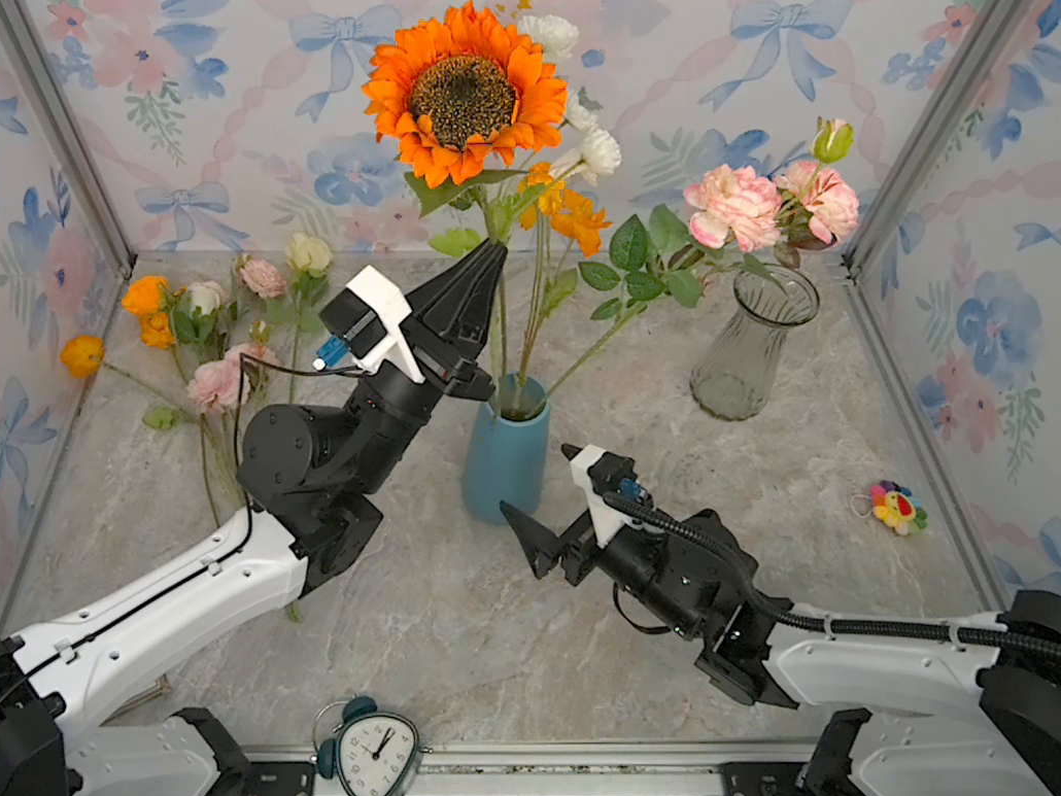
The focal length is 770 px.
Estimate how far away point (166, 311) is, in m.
1.105
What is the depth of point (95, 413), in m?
1.049
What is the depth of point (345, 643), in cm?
85.9
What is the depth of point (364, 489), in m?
0.565
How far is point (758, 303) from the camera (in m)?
0.955
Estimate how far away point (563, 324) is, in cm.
115.5
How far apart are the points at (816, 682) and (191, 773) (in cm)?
49.7
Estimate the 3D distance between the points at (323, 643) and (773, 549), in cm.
54.4
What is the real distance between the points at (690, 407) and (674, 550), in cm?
46.5
